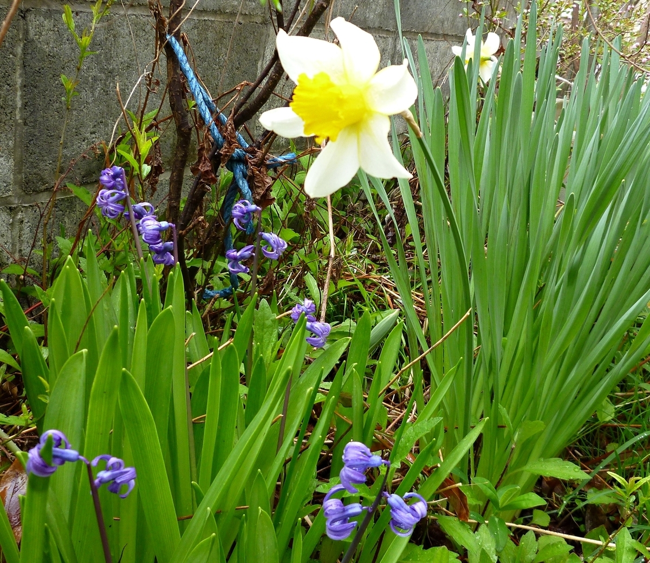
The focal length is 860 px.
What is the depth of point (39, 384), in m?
0.584
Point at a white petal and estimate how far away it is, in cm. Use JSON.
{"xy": [309, 56], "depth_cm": 48.2}
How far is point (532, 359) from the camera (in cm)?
67.4
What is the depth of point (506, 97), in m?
0.657
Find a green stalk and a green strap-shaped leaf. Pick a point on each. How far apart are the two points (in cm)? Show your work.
Green stalk: pixel (461, 260), depth ≈ 56.1 cm
Green strap-shaped leaf: pixel (67, 421), depth ≈ 48.8 cm
Offset across the image ≈ 25.3 cm
Depth offset = 56.1 − 48.8 = 7.3 cm
Distance = √(offset across the image² + depth offset²) = √(25.3² + 7.3²) = 26.3 cm
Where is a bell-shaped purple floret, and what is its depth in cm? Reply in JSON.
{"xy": [56, 455], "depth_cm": 40.0}
